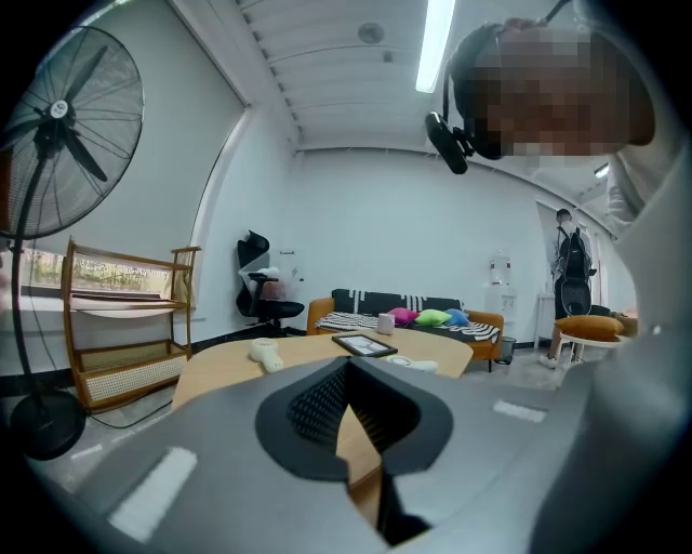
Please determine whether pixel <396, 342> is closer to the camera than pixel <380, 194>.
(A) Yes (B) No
(A) Yes
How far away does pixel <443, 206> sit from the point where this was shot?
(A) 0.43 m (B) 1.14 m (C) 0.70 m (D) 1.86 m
(D) 1.86 m
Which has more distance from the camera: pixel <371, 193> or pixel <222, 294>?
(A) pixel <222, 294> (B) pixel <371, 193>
(B) pixel <371, 193>
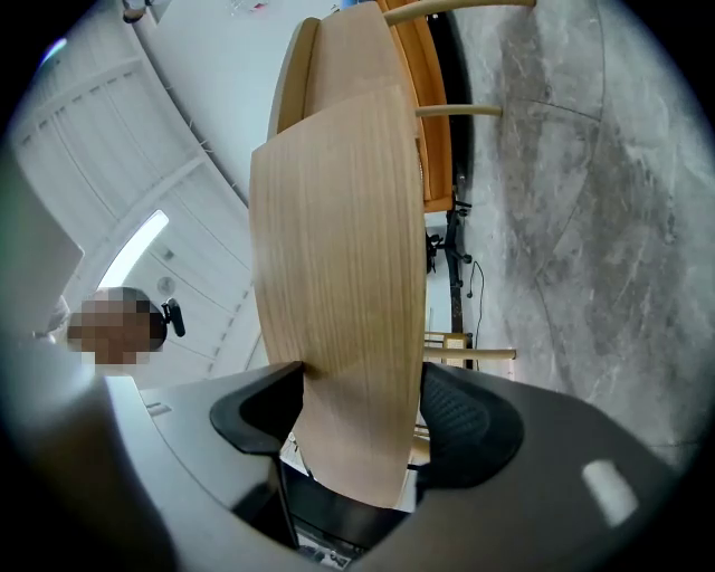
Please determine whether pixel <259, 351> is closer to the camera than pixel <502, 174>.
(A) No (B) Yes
(A) No
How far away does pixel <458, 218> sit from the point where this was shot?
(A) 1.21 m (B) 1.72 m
(A) 1.21 m
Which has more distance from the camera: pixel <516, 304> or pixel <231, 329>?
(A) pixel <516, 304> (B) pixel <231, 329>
(B) pixel <231, 329>
